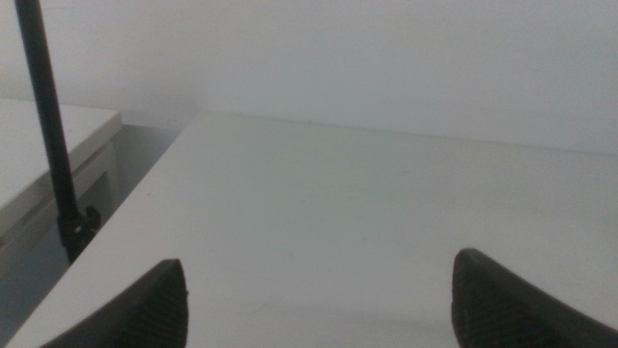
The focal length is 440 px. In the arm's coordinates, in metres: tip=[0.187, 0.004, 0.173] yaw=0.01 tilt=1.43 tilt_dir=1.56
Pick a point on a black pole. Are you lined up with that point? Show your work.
Black pole: pixel (78, 226)
Spot straight below the gripper: below the picture
Offset right in the picture ≈ -0.221 m
Offset up in the picture ≈ 0.289 m
Picture right, in the arm's axes = (cos(yaw), sin(yaw)) = (cos(0.01), sin(0.01)) = (1.000, 0.010)
Picture up, in the arm's axes = (-sin(yaw), cos(yaw)) = (-0.010, 1.000)
Move = offset right × picture right + offset up × picture up = -0.221 × (1.000, 0.010) + 0.289 × (-0.010, 1.000) = (-0.224, 0.287) m
Target = tip + move = (0.187, 0.004) + (-0.224, 0.287) = (-0.037, 0.291) m
Distance to move = √((-0.224)² + 0.287²) = 0.364 m
Lined up (within 0.02 m)? 0.364 ≥ 0.02, so no
